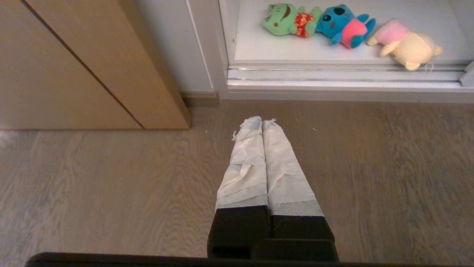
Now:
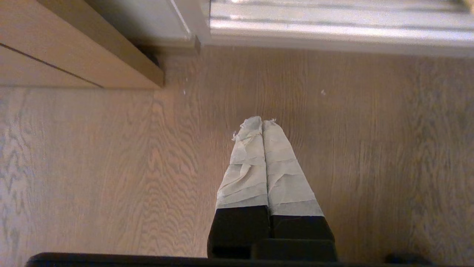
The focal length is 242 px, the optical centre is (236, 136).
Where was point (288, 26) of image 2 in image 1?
[282, 82]
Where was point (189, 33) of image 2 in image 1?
[213, 88]
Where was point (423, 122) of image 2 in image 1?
[399, 149]
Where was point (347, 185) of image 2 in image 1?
[345, 202]
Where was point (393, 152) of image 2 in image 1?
[379, 173]
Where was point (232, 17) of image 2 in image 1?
[242, 78]
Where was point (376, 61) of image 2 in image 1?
[351, 107]
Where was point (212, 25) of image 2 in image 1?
[228, 83]
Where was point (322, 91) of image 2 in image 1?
[313, 128]
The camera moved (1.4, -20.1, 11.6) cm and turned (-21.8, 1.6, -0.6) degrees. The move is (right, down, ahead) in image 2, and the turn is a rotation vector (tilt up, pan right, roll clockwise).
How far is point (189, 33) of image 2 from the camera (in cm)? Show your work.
Match in image 1: (213, 88)
Lens distortion: small
Corrected for the turn = (213, 88) rotated by (21.8, -1.6, 0.6) degrees = (203, -22)
Disparity in y = -22 - 33 = -55 px
Pixels from centre = -22 - 136 = -158 px
Depth = (focal length * move down - pixels from centre * move ahead) / disparity = (242 * (-20.1) - (-158) * 11.6) / (-55) = (-4864.2 - (-1832.8)) / (-55) = -3031.4 / (-55) = 55.1 cm
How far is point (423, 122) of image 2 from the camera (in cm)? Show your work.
Match in image 1: (399, 149)
Lens distortion: small
Corrected for the turn = (399, 149) rotated by (21.8, -1.6, 0.6) degrees = (398, 56)
Disparity in y = 56 - 122 = -66 px
Pixels from centre = 56 - 136 = -80 px
Depth = (focal length * move down - pixels from centre * move ahead) / disparity = (242 * (-20.1) - (-80) * 11.6) / (-66) = (-4864.2 - (-928)) / (-66) = -3936.2 / (-66) = 59.6 cm
